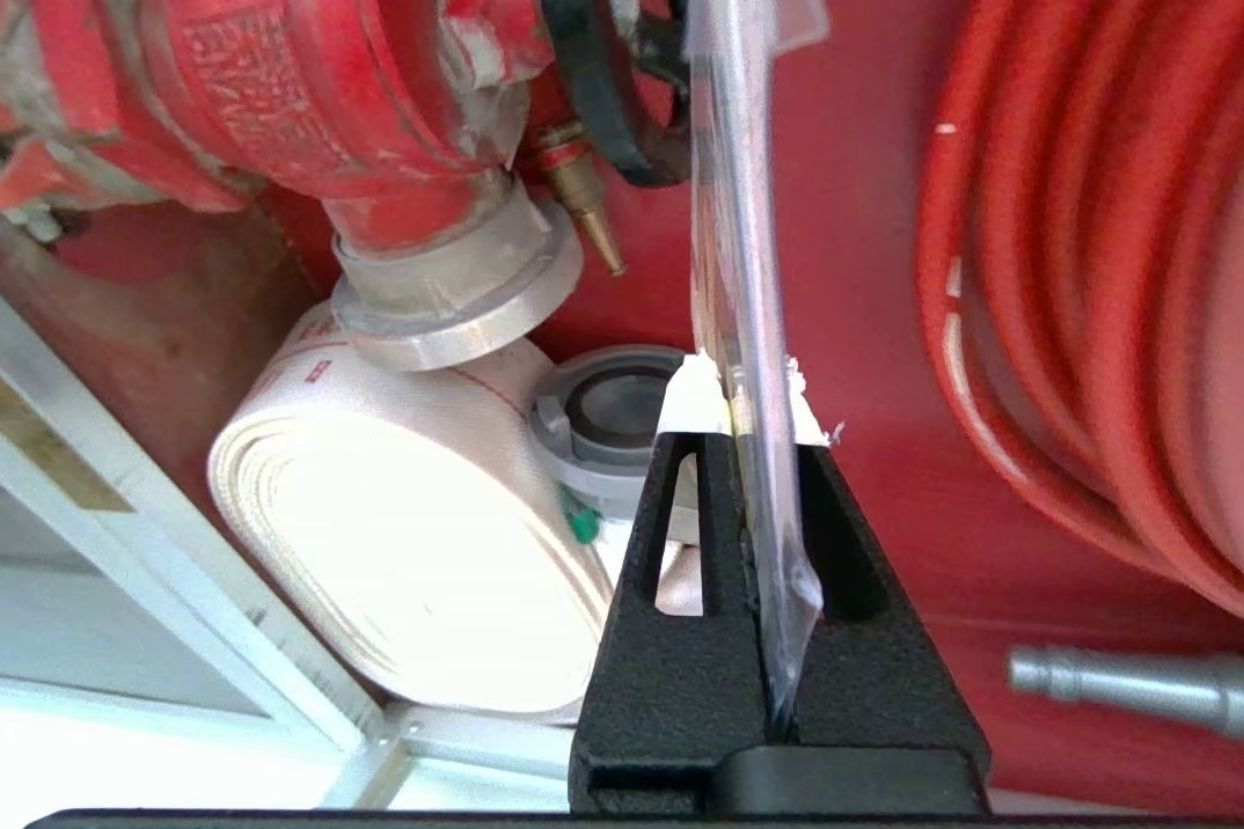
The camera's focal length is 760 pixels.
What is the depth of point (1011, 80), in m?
0.237
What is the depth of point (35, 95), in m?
0.250
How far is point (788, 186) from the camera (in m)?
0.341
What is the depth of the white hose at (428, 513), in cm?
37.6
